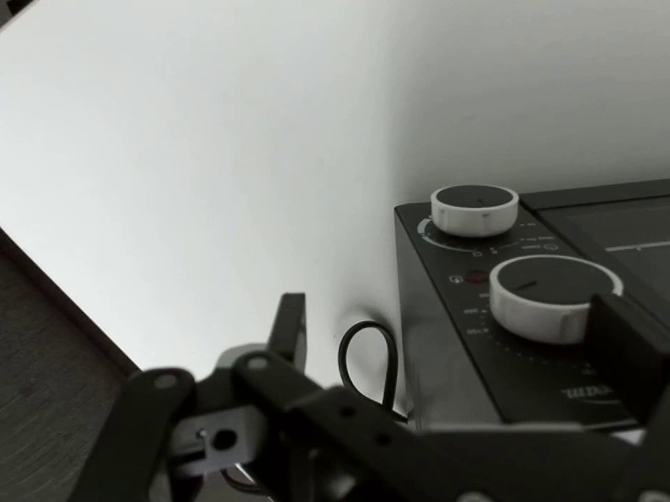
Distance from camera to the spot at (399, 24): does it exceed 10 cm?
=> yes
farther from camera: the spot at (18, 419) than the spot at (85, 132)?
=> yes
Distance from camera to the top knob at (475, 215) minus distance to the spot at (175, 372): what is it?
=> roughly 12.6 cm
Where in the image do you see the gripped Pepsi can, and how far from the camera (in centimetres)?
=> No gripped Pepsi can in view, so I can't say.
